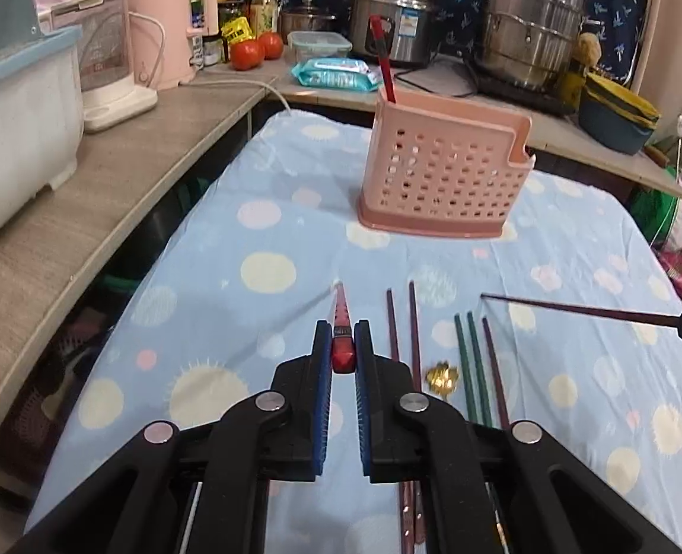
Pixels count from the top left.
range to pixel column 206, row 330 ... 0.292 m
range to pixel column 562, row 160 ... 0.664 m
range to pixel column 136, row 125 ... 0.451 m
range to pixel column 500, row 422 ... 0.260 m
range to pixel column 299, row 494 ... 0.214 m
range to pixel column 233, row 214 ... 0.389 m
depth to pixel column 652, row 228 ... 0.762 m
